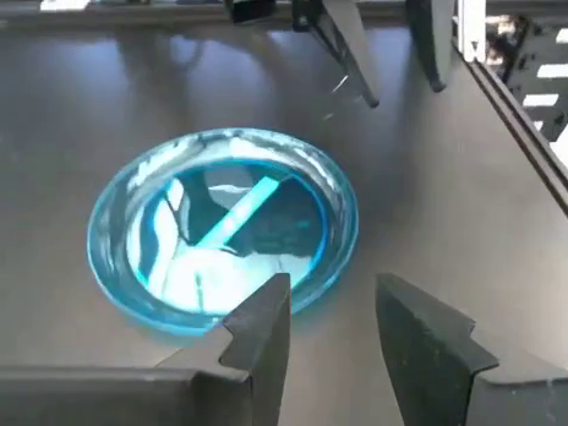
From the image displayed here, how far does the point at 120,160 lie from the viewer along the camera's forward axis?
283 mm

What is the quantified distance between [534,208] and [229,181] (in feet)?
0.639

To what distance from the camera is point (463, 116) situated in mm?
315

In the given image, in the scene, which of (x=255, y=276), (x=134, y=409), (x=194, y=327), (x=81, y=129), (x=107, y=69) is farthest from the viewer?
(x=107, y=69)

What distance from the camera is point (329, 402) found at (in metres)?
0.171

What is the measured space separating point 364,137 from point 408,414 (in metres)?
0.240

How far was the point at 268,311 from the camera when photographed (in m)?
0.079

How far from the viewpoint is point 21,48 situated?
1.318 feet

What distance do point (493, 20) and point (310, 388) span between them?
476 mm

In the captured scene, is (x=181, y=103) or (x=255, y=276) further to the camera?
(x=181, y=103)

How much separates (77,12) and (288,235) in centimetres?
38.7

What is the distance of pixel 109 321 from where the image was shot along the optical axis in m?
0.199

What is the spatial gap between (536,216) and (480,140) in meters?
0.077

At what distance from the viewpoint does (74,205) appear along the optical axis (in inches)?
10.04

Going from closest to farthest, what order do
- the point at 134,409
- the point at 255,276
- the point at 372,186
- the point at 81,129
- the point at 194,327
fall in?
the point at 134,409 < the point at 194,327 < the point at 255,276 < the point at 372,186 < the point at 81,129

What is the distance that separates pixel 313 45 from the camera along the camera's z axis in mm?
400

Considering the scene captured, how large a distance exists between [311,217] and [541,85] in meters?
0.459

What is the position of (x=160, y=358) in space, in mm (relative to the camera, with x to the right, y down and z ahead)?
(-58, 68, 186)

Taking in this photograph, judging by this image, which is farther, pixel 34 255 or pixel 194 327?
pixel 34 255

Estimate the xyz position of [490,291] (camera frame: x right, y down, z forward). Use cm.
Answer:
(11.0, 4.2, 20.6)

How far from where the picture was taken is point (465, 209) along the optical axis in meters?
0.246

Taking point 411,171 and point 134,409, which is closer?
point 134,409

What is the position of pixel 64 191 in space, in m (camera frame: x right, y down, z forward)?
(-0.144, -0.014, 0.263)
